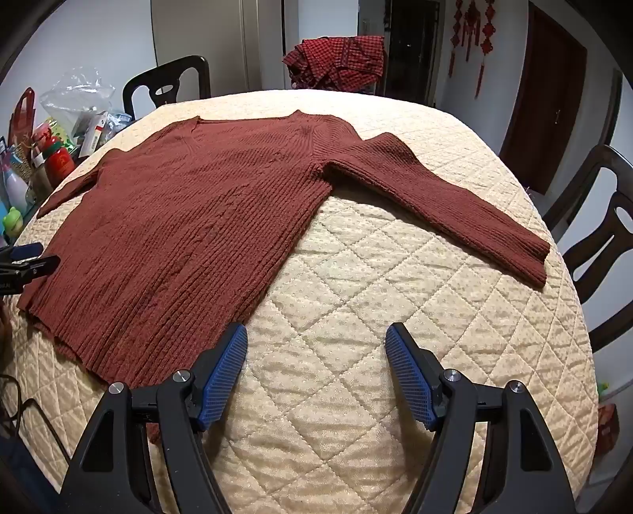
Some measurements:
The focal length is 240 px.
(1) What's the depth of the point at (411, 222) in this frame? Give it in centimeters.
Solution: 16.9 cm.
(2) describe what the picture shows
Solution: a rust-brown knit sweater is spread out on a round table with a cream quilted cover, with black and blue grippers in front and chairs around it.
(3) How far away does the point at pixel (376, 316) sit from the point where this was shot? Give it in centimeters.
Solution: 12.2 cm.
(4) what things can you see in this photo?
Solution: a knit sweater, a table with a quilted cover, dark chairs, black grippers with blue pads, a plaid cloth, red hanging decorations, a door and some clutter including a plastic bag.
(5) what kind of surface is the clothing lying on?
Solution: a table with a cream quilted cover
(6) How far does the point at (438, 318) lie from the point of view of this shot? Give it in centimeters.
Solution: 12.0 cm.
